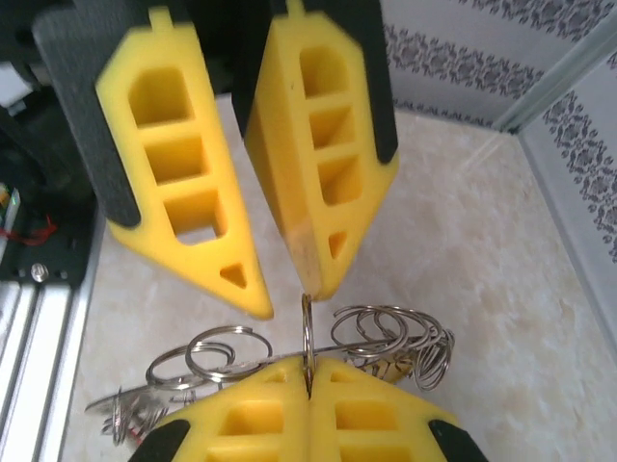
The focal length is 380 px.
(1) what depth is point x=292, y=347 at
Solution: 414 mm
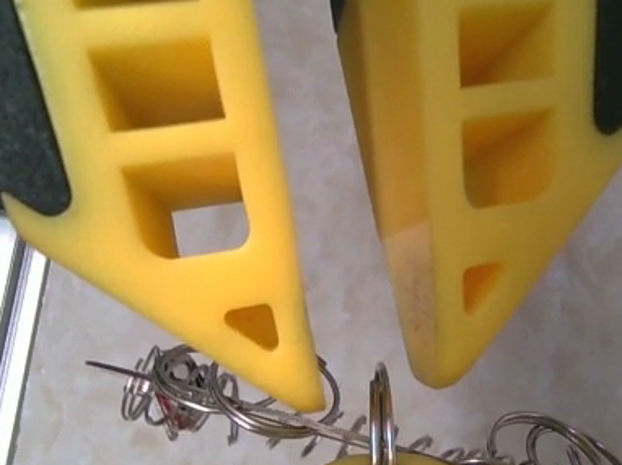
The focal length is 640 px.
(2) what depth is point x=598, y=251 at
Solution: 465 mm
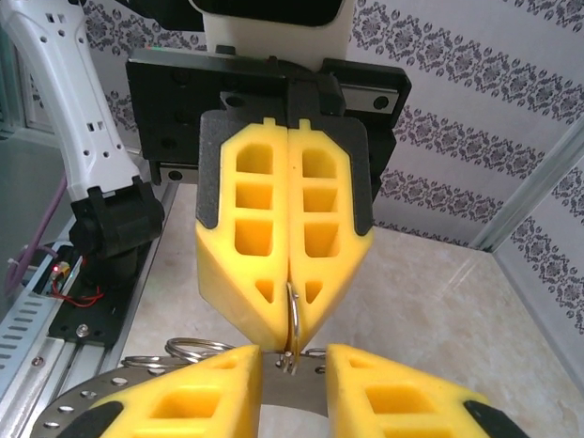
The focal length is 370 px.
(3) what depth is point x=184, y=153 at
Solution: 144 mm
